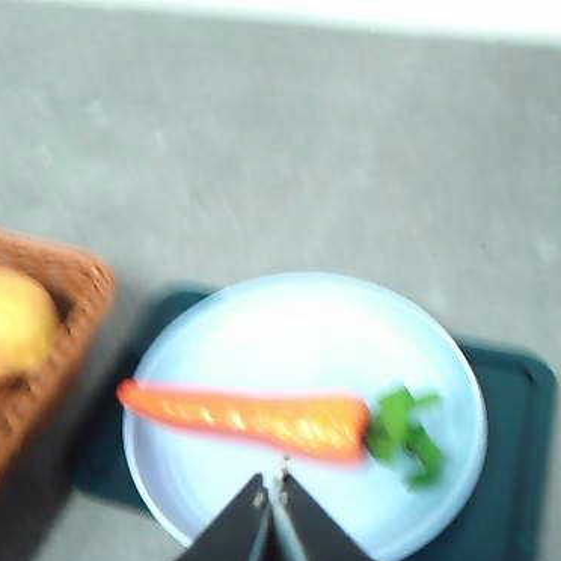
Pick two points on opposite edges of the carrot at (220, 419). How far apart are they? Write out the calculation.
Actual span ≈ 12.9 cm
Edges: (137, 414), (366, 430)
Apparent span = √((366 - 137)² + (430 - 414)²) = 230 px
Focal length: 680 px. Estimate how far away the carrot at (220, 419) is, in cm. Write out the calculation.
Distance = focal length · actual span / apparent span = 680 · 12.9 / 230 = 38.1 cm
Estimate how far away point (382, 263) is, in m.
0.491
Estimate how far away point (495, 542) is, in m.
0.352
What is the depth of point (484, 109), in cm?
59.0
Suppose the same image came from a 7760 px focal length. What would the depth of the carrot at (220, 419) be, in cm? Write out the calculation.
Distance = focal length · actual span / apparent span = 7760 · 12.9 / 230 = 435.2 cm
